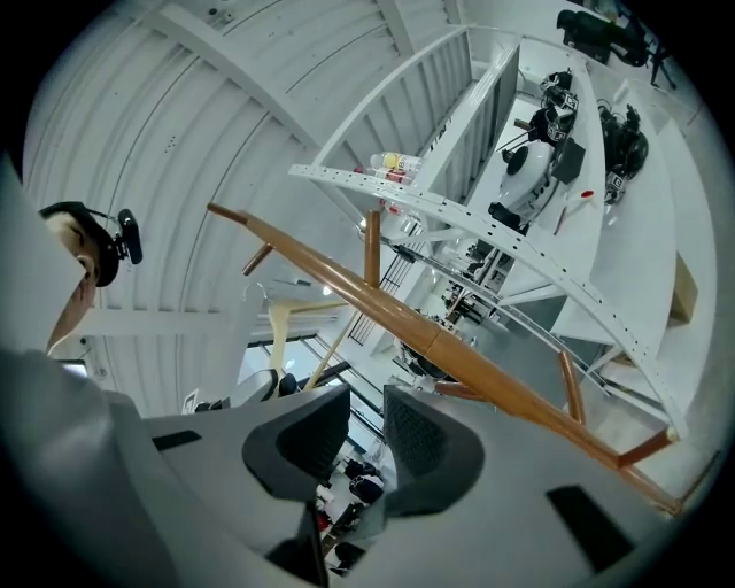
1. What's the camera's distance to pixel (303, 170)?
around 54.7 centimetres
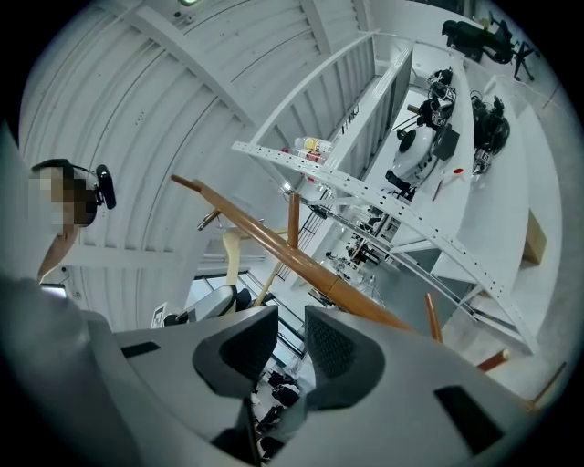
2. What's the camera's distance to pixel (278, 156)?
around 49.8 centimetres
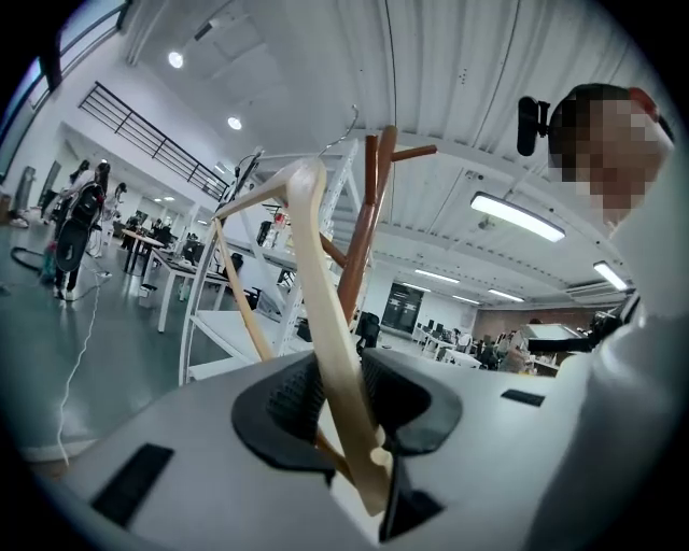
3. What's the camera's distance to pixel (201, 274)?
around 65.0 centimetres
